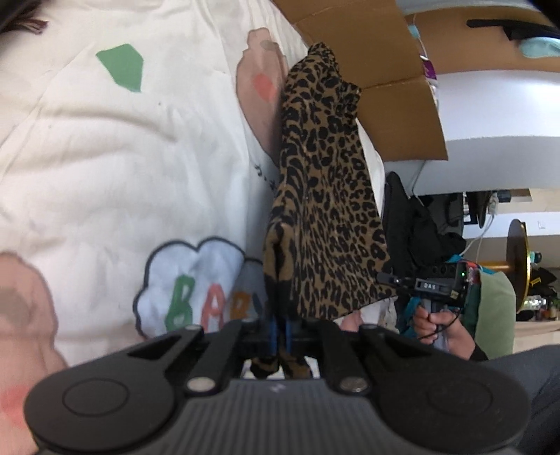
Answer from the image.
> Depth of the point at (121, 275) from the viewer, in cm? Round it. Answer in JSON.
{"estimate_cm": 13}
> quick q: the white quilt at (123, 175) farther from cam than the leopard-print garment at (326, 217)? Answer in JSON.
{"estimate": false}
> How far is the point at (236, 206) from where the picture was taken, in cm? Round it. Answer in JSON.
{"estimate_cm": 21}
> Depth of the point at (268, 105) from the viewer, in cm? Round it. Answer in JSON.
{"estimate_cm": 25}
